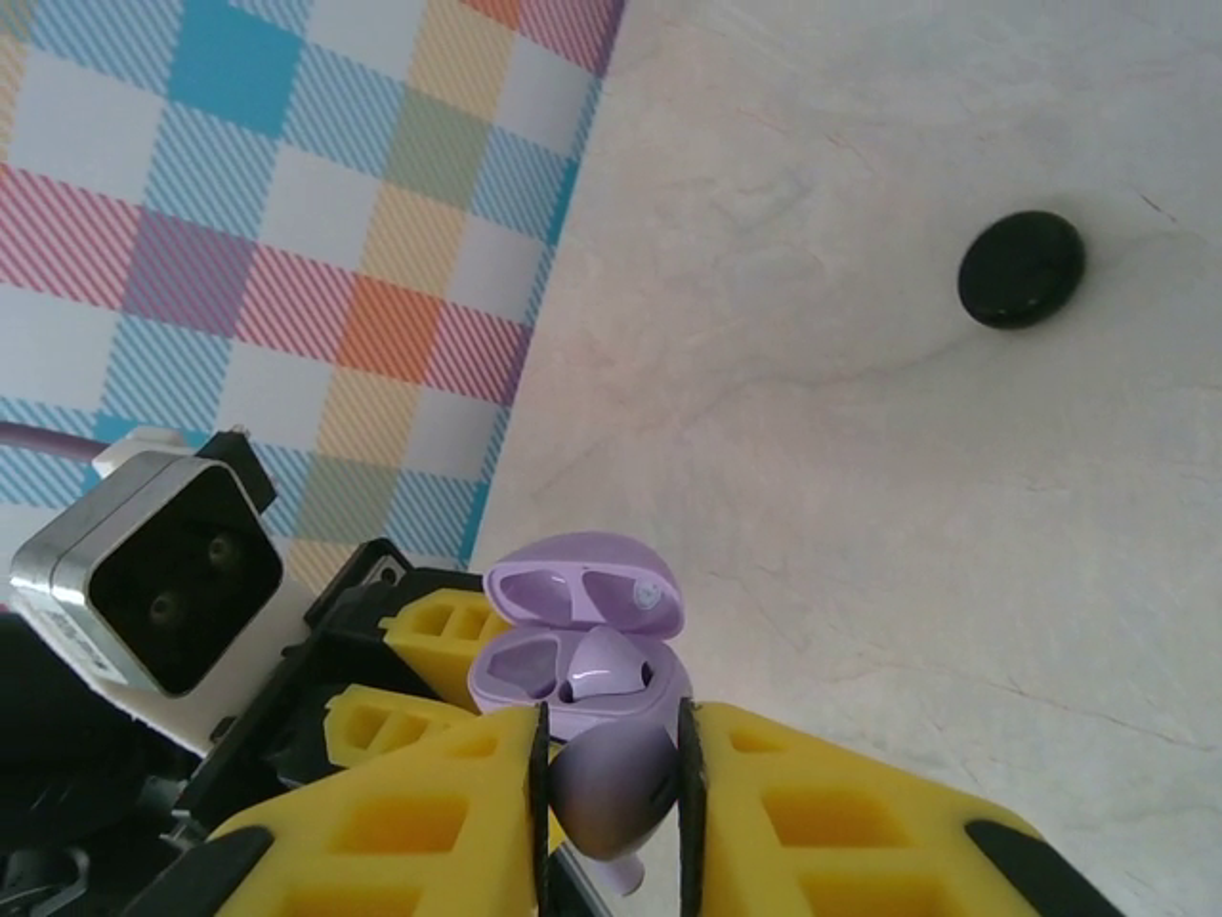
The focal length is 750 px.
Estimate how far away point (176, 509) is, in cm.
16.1
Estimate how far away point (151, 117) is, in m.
0.592
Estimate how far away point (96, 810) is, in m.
0.222
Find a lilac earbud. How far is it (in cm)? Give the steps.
Location: (613, 782)
Edge pixels: (586, 732), (648, 836)
Apparent size = sqrt((648 - 586)^2 + (836 - 732)^2) = 121 px
Physical size ≈ 1.4 cm
Depth = focal length * physical size / apparent size = 750 * 1.4 / 121 = 8.7 cm
